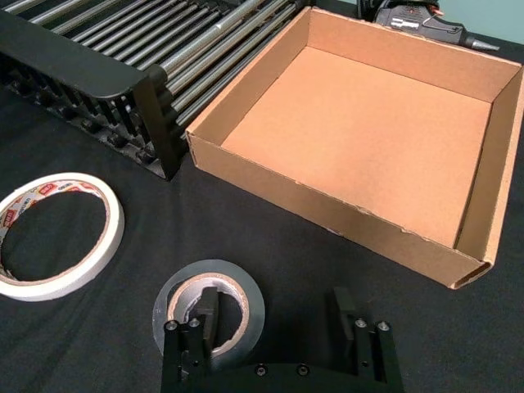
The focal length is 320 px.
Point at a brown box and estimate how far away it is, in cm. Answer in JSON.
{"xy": [372, 132], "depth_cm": 27.4}
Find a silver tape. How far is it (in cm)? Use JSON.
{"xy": [252, 313], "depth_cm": 17.6}
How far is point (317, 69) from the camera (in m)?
0.325
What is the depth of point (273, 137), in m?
0.272
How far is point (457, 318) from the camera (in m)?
0.189
